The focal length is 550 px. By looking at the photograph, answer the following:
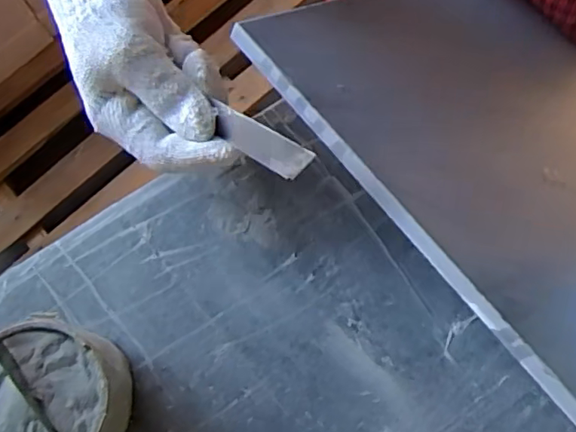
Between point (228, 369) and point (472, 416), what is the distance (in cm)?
14.8

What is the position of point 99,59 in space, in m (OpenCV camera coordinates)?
(-0.098, -0.081, 0.292)

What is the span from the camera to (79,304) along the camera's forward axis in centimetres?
35.3

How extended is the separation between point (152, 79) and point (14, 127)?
2.939 feet

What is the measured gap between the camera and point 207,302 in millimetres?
345

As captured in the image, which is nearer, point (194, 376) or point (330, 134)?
point (330, 134)

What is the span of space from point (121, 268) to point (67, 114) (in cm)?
79.8

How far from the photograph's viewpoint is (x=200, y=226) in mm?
362

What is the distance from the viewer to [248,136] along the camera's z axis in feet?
0.933

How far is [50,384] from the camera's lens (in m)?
0.295

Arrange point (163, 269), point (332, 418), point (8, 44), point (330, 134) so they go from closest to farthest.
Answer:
1. point (330, 134)
2. point (332, 418)
3. point (163, 269)
4. point (8, 44)

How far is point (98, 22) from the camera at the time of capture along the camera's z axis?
0.956 ft

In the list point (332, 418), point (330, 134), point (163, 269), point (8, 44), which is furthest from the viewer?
point (8, 44)

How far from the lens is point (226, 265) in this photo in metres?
0.352

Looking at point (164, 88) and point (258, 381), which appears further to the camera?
point (258, 381)

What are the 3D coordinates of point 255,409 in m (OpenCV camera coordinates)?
(-0.019, 0.117, 0.324)

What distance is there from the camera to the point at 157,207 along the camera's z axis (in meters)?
0.369

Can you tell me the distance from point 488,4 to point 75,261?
37.4cm

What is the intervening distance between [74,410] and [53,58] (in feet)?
3.159

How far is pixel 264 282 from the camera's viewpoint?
0.347 metres

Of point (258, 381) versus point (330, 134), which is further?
point (258, 381)

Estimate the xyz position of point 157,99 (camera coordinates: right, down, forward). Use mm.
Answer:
(-69, -61, 294)

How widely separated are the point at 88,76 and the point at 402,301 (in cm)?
22.4
